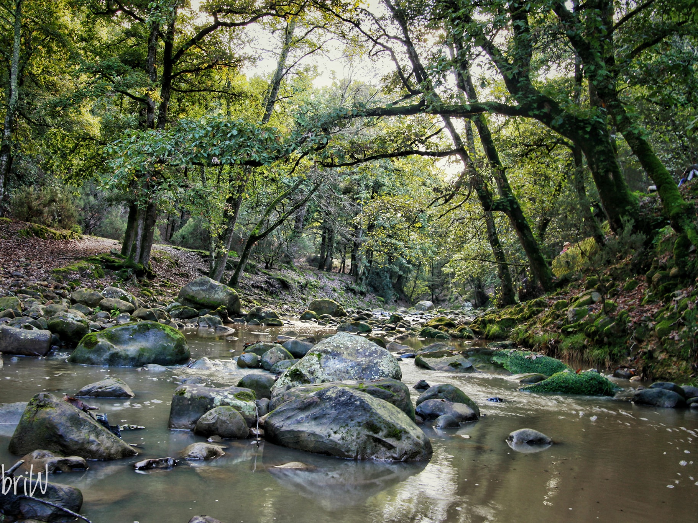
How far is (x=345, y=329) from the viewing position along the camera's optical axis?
1413 centimetres

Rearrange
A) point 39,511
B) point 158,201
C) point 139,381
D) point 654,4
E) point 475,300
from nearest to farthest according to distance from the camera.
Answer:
point 39,511
point 139,381
point 654,4
point 158,201
point 475,300

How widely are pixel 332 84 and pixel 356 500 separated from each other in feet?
85.3

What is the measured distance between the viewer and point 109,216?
1061 inches

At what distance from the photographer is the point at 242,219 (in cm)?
2025

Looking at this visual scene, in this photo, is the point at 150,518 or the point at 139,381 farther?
the point at 139,381

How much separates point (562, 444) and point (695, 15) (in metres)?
3.79

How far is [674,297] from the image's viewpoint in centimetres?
765

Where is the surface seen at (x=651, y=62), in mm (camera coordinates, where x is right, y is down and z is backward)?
(5978, -3945, -9209)

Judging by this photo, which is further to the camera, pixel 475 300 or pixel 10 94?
pixel 475 300

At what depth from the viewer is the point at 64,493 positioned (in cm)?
237

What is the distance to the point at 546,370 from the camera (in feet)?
26.9

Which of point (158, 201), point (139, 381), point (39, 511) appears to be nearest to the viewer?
point (39, 511)

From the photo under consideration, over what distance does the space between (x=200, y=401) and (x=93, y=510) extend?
1778 mm

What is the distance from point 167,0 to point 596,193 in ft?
38.2

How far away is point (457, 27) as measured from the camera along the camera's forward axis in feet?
25.7

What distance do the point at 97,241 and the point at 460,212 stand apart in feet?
51.1

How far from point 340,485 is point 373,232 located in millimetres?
13980

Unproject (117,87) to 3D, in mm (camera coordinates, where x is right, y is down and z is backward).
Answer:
(-6530, -4894, -12903)

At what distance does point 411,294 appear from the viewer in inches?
1657

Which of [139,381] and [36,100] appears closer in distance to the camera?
[139,381]

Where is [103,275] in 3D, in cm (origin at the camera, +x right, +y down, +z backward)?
(-724, 41, -1349)

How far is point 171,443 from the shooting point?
3596 millimetres
